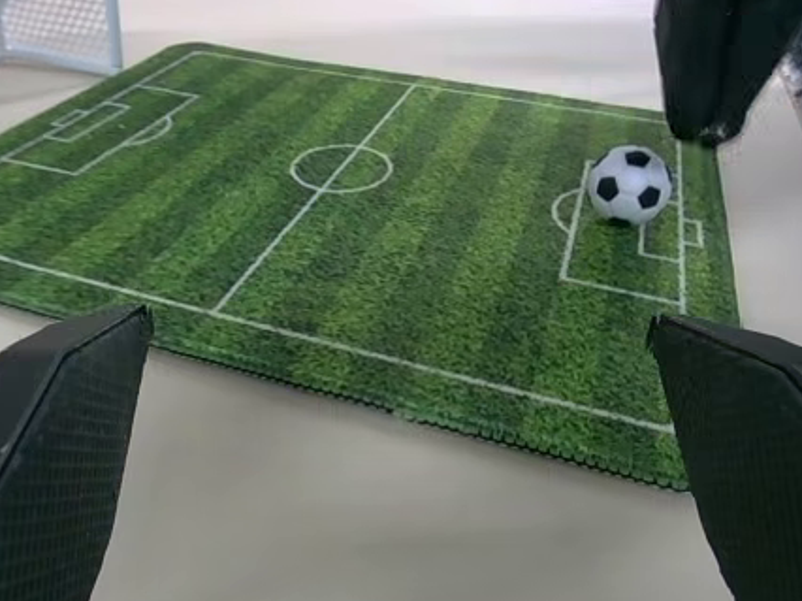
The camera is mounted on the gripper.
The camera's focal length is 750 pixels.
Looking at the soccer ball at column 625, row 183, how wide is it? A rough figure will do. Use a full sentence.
A grasp on the soccer ball at column 625, row 183 requires a jaw opening of about 2 centimeters.
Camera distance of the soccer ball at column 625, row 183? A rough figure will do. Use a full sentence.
Looking through the camera, the soccer ball at column 625, row 183 is about 20 centimeters away.
